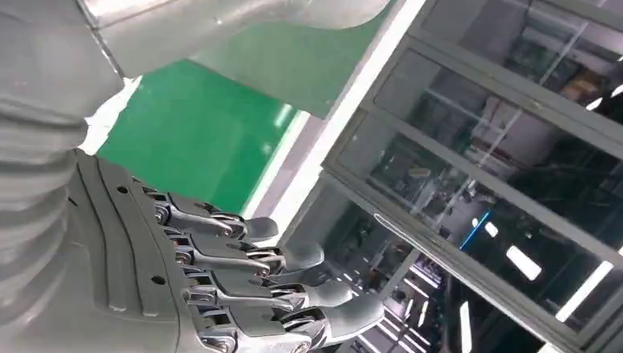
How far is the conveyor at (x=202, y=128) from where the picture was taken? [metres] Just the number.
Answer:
0.57
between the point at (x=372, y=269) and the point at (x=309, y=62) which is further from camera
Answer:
point at (x=372, y=269)
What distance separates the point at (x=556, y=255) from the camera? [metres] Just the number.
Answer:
2.34
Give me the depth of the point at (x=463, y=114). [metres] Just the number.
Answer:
2.54
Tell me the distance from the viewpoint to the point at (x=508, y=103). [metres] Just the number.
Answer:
2.43
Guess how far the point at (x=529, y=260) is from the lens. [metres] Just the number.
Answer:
2.39
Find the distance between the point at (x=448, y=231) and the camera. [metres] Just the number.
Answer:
2.59
